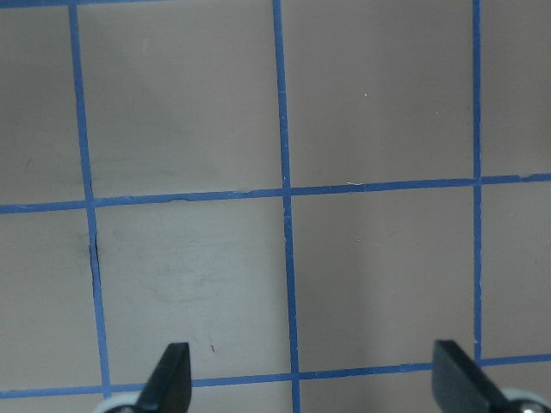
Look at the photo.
Q1. How far back from the lens is pixel (x=457, y=243)? Reply in plain English.
A1. From the viewpoint of this photo, pixel (x=457, y=243) is 20 inches away.

Q2. Pixel (x=206, y=366) or pixel (x=444, y=398): which one is nearer the camera? Reply in plain English.
A2. The nearer to the camera, of pixel (x=206, y=366) and pixel (x=444, y=398), is pixel (x=444, y=398).

Q3. Say how far pixel (x=457, y=243) is from pixel (x=50, y=344). Reply in plain English.
A3. The Euclidean distance from pixel (x=457, y=243) to pixel (x=50, y=344) measures 21 inches.

Q4. What is the depth value of pixel (x=427, y=212)? Reply in plain English.
A4. Pixel (x=427, y=212) appears at a camera distance of 20 inches.

Q5. Pixel (x=315, y=17) — depth? Reply in plain English.
A5. The z-distance from the camera to pixel (x=315, y=17) is 19 inches.

Q6. Estimate the distance between the camera and pixel (x=244, y=258). Reply in plain English.
A6. In this image, the depth of pixel (x=244, y=258) is roughly 20 inches.

Q7. how far away is pixel (x=50, y=344) from the camera in this shot
Reply in plain English.
A7. From the look of it, pixel (x=50, y=344) is 20 inches from the camera.

